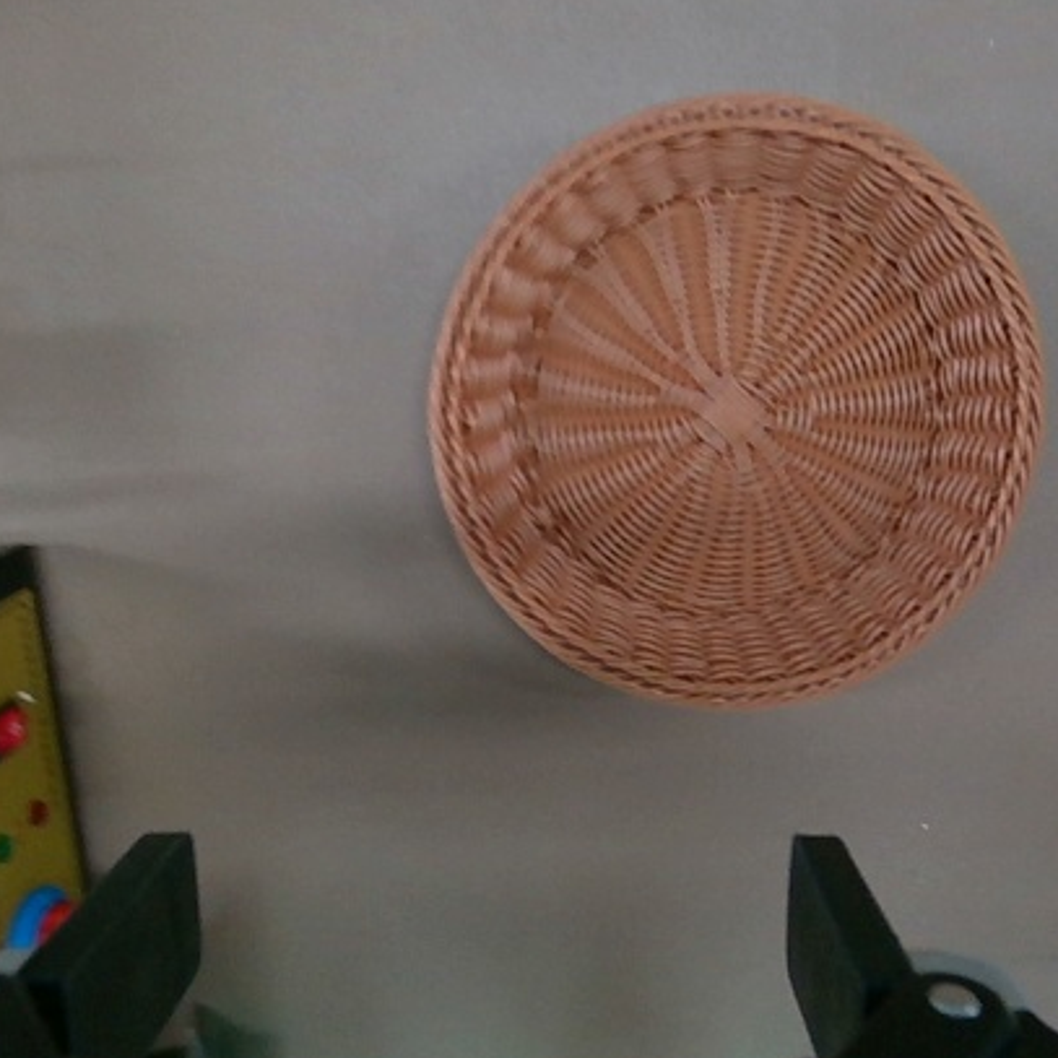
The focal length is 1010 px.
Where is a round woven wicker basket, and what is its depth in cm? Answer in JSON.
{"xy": [739, 378], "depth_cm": 52.5}
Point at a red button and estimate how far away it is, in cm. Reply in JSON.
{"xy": [6, 729], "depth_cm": 50.8}
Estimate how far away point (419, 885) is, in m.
0.60
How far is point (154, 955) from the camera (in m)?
0.13
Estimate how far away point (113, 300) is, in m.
0.52
